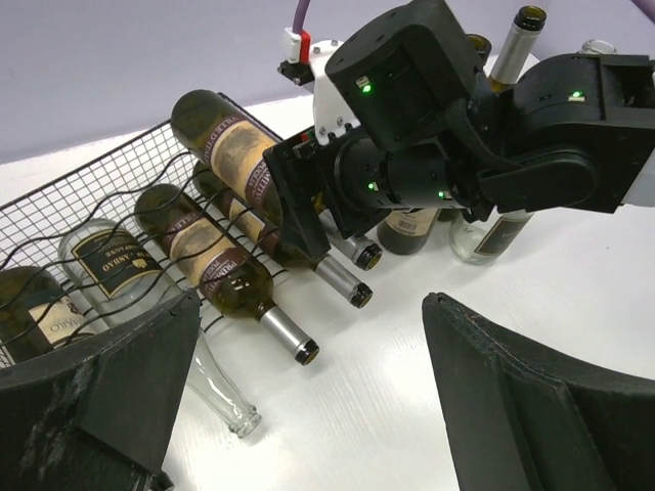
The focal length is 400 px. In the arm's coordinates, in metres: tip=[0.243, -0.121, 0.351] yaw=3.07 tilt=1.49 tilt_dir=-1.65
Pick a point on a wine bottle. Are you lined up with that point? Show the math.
Wine bottle: at (37, 309)
Where the gripper would land if it went straight down: (299, 449)
Gap right in the picture ≈ -0.274 m
Gap up in the picture ≈ 0.113 m
Picture right, in the arm's axes = (cos(yaw), sin(yaw)) = (cos(3.07), sin(3.07)) = (-0.997, 0.072)
Picture up, in the arm's axes = (-sin(yaw), cos(yaw)) = (-0.072, -0.997)
Move = gap right × picture right + gap up × picture up = -0.274 × (-0.997, 0.072) + 0.113 × (-0.072, -0.997) = (0.265, -0.132) m
New position = tip + move = (0.243, -0.121) + (0.265, -0.132) = (0.508, -0.253) m
Length of the move = √(0.265² + (-0.132)²) = 0.296 m
Lined up (within 0.02 m)? 0.296 ≥ 0.02, so no
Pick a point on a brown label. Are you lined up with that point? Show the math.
Brown label: at (237, 143)
Where the gripper would land if it went straight down: (299, 449)
Gap right in the picture ≈ -0.078 m
Gap up in the picture ≈ 0.258 m
Picture right, in the arm's axes = (cos(yaw), sin(yaw)) = (cos(3.07), sin(3.07)) = (-0.997, 0.072)
Picture up, in the arm's axes = (-sin(yaw), cos(yaw)) = (-0.072, -0.997)
Move = gap right × picture right + gap up × picture up = -0.078 × (-0.997, 0.072) + 0.258 × (-0.072, -0.997) = (0.059, -0.263) m
New position = tip + move = (0.243, -0.121) + (0.059, -0.263) = (0.302, -0.384) m
Length of the move = √(0.059² + (-0.263)²) = 0.270 m
Lined up (within 0.02 m)? 0.270 ≥ 0.02, so no
